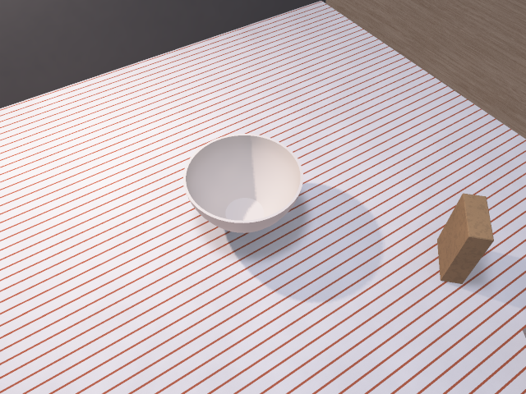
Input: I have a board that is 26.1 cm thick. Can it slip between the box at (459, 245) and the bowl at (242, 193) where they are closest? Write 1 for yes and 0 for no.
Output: 0
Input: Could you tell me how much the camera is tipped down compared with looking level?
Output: 51 degrees
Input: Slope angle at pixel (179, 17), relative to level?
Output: 90 degrees
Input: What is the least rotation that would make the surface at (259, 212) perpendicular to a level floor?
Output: 88 degrees
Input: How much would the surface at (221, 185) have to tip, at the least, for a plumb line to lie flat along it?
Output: 38 degrees
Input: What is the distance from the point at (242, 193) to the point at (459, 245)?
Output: 24.8 cm
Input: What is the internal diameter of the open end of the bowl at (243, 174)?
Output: 12.2 cm
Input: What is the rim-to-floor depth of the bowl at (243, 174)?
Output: 6.7 cm
